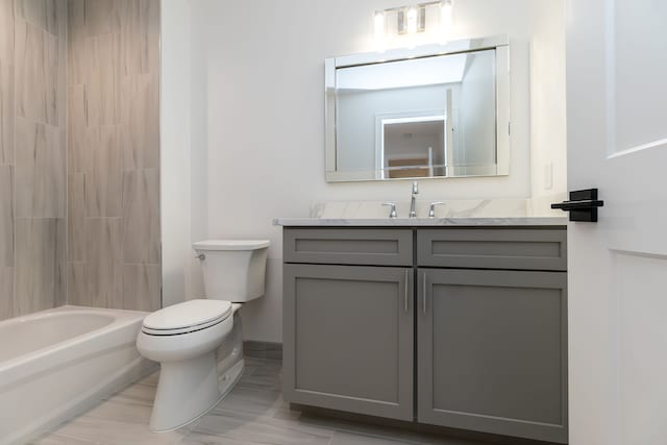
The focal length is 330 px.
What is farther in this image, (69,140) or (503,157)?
(69,140)

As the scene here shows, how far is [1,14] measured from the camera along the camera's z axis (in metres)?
1.78

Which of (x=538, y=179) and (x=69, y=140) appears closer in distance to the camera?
(x=538, y=179)

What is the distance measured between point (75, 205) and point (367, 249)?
2002mm

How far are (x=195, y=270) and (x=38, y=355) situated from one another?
3.11 ft

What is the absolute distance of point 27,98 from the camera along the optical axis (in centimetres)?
190

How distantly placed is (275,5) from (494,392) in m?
2.42

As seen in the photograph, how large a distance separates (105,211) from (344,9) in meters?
1.96

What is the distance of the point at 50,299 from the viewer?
2049 millimetres

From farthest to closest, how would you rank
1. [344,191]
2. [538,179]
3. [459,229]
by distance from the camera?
[344,191]
[538,179]
[459,229]

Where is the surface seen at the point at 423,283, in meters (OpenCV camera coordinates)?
(0.35, 0.24, 1.27)

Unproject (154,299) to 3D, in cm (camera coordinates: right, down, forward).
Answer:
(-110, 47, 200)

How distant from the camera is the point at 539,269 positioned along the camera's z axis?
1.17 meters

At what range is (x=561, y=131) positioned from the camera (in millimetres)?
1355

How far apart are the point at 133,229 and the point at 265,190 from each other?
0.85m

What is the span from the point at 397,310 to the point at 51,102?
2.42 meters

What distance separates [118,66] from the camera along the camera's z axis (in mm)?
2049

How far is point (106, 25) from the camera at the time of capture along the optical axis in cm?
207

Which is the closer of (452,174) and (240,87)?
(452,174)

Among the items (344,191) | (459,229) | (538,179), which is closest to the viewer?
(459,229)

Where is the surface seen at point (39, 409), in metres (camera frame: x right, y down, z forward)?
(-1.23, 0.78, 1.36)

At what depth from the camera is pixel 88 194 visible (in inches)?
83.1

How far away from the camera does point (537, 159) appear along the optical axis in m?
1.64
